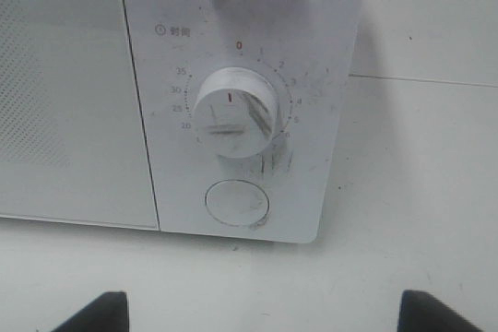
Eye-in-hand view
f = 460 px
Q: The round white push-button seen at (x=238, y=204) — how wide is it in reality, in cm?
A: I'd estimate 3.5 cm.
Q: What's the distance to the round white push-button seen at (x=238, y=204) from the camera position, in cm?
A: Looks like 25.5 cm.
